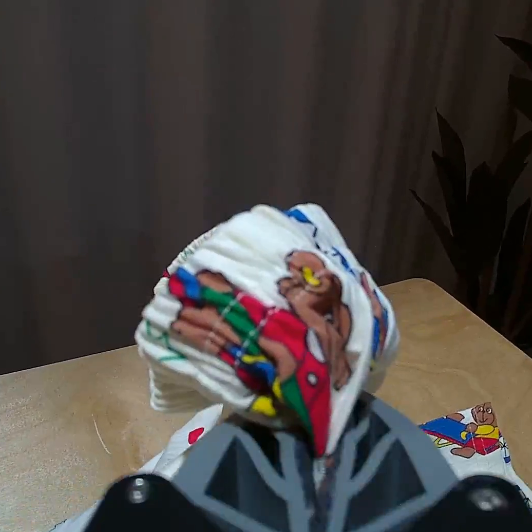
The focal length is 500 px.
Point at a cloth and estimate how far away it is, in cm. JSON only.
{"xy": [264, 322], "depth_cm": 9.8}
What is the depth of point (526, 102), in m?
0.829
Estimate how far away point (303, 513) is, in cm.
8.0
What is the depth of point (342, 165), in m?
1.051
